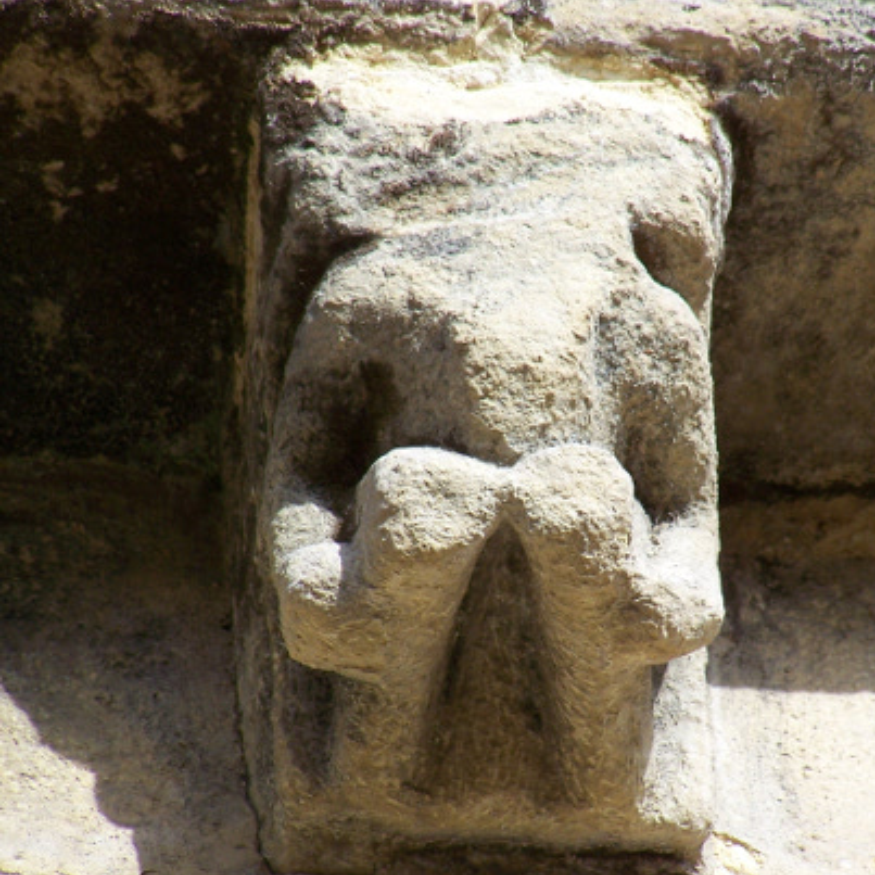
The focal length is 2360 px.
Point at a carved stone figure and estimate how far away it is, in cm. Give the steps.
Location: (485, 461)
Opposite edges: (478, 839), (491, 70)
Apparent size = sqrt((491 - 478)^2 + (839 - 70)^2) = 769 px
True size: about 35.0 cm
Distance = focal length * true size / apparent size = 2360 * 35.0 / 769 = 107.4 cm
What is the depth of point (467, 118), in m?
1.128
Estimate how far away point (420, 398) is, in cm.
105.0
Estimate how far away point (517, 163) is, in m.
1.113
